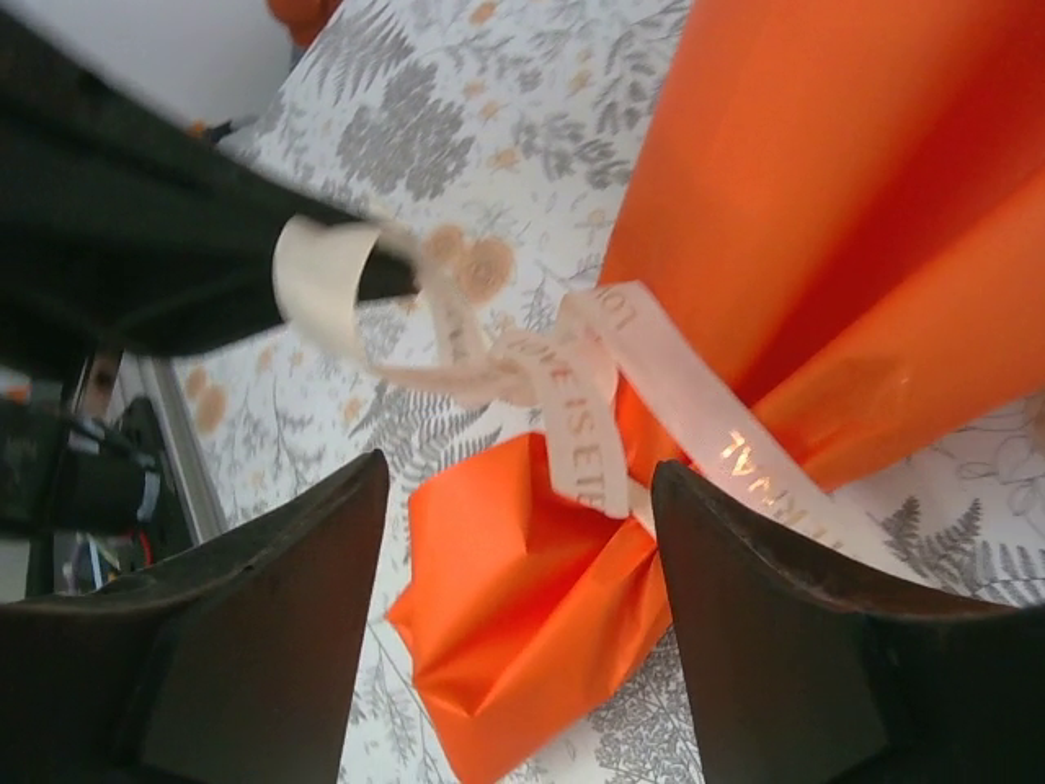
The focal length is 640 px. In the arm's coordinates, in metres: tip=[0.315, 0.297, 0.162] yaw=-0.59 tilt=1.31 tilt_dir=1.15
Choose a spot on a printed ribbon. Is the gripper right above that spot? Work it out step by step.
Printed ribbon: at (611, 327)
Spot straight below the gripper: (713, 552)
Error right in the image ≈ -0.008 m
Error up in the image ≈ 0.073 m
Image right, in the arm's axes = (cos(yaw), sin(yaw)) = (cos(-0.59), sin(-0.59)) = (0.831, -0.556)
Image up, in the arm's axes = (-sin(yaw), cos(yaw)) = (0.556, 0.831)
Move = error right · image right + error up · image up = -0.008 · (0.831, -0.556) + 0.073 · (0.556, 0.831) = (0.034, 0.065) m
Target = tip + move = (0.315, 0.297) + (0.034, 0.065) = (0.349, 0.362) m
Length of the move = √(0.034² + 0.065²) = 0.073 m
Lined up (within 0.02 m)? 0.073 ≥ 0.02, so no
